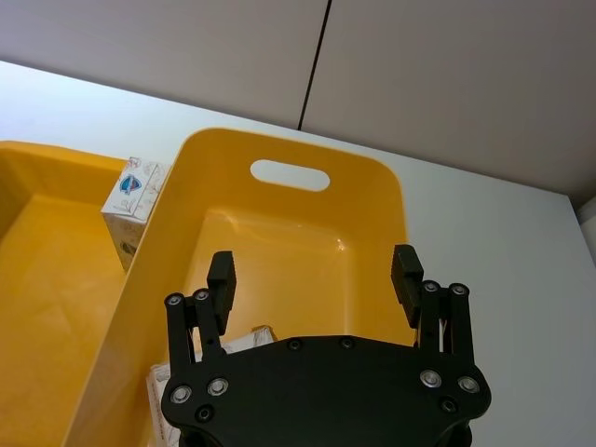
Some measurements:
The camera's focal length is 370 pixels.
The surface at (145, 334) and the surface at (510, 346): which one is nearer to the camera? Answer in a sentence.
Answer:
In this photo, of the surface at (145, 334) and the surface at (510, 346), the one closer to the camera is the surface at (145, 334).
How much farther away does the surface at (157, 116) sit than the surface at (534, 30)? Answer in a sentence.
Answer:
Along the optical axis, the surface at (157, 116) is offset behind the surface at (534, 30) by 11.9 centimetres.
what depth is the surface at (34, 270) at
Answer in a sentence.
Answer:
The surface at (34, 270) is at a depth of 33.5 centimetres.
Checking: how far is the surface at (552, 141) from my camera right now? Answer in a sentence.
Answer:
The camera is separated from the surface at (552, 141) by 47.4 centimetres.
Tell me how far into the scene the surface at (5, 312) sits, measured from the camera. Answer in a sentence.
Answer:
In camera coordinates, the surface at (5, 312) has a depth of 31.2 centimetres.
